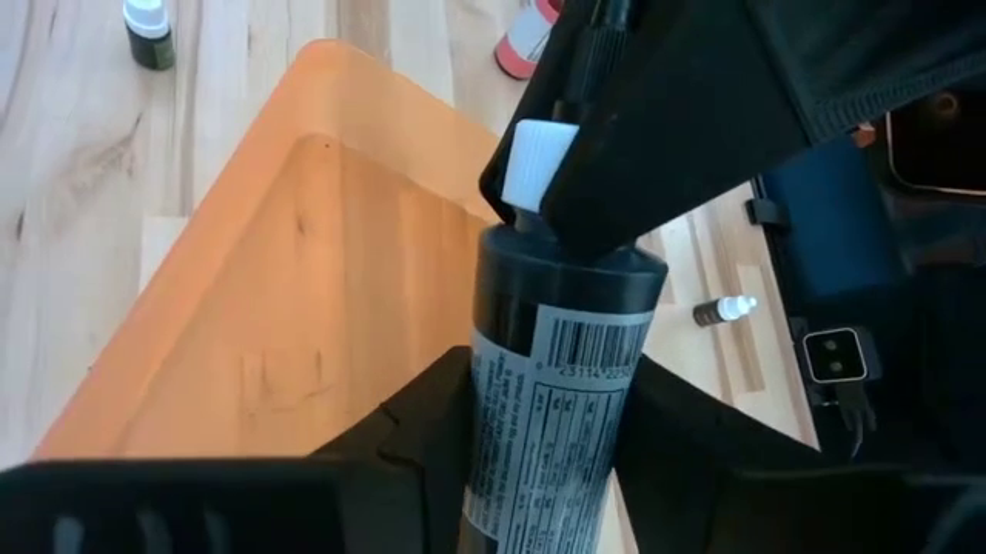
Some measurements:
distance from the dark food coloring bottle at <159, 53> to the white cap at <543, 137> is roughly 27.1 cm
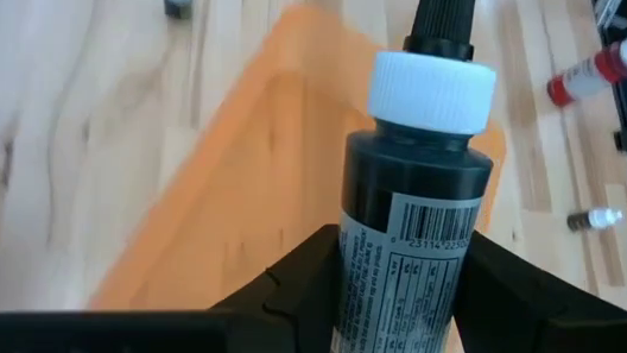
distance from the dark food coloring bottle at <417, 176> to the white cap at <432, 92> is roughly 1.7 cm
